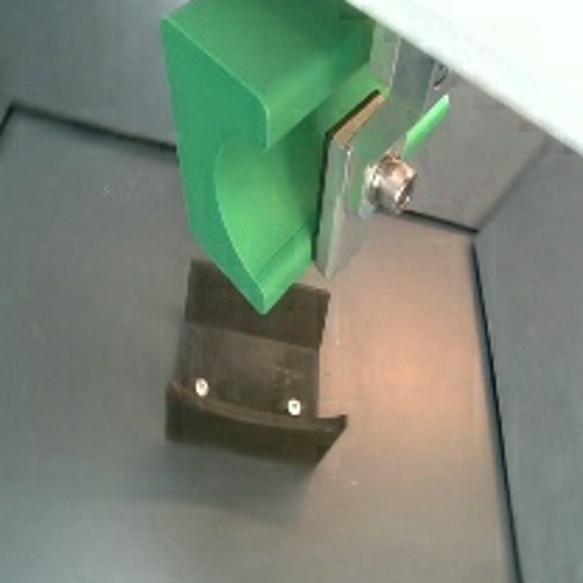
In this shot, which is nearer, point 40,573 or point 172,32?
point 172,32

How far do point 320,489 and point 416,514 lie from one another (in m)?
0.08

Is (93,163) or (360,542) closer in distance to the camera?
(360,542)

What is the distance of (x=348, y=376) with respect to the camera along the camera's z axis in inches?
15.49

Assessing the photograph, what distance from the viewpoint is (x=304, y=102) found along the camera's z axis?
10.1cm

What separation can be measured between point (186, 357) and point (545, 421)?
0.31m

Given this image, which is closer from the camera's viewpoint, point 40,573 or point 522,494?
point 40,573

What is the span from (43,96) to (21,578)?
1.080 feet

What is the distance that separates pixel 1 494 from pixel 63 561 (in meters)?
0.06

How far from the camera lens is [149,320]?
1.213 ft

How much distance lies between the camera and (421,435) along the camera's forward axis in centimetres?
38.7

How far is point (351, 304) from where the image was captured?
16.78 inches

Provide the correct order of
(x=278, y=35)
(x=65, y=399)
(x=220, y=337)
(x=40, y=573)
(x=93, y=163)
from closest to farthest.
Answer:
(x=278, y=35)
(x=40, y=573)
(x=65, y=399)
(x=220, y=337)
(x=93, y=163)

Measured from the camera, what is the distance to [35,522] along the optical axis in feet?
0.95

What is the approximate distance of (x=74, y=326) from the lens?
0.35 meters

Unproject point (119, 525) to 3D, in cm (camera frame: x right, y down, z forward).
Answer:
(-12.2, 12.4, 30.1)

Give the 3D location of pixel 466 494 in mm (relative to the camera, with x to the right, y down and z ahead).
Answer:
(146, 128, 375)

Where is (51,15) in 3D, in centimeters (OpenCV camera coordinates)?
(-23.2, -20.1, 40.8)

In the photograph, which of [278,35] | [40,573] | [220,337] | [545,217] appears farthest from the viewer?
[545,217]

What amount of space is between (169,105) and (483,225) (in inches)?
13.98

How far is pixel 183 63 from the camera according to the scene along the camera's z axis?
10.9cm

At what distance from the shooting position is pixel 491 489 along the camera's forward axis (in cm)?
38.2

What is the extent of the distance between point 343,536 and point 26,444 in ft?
0.79
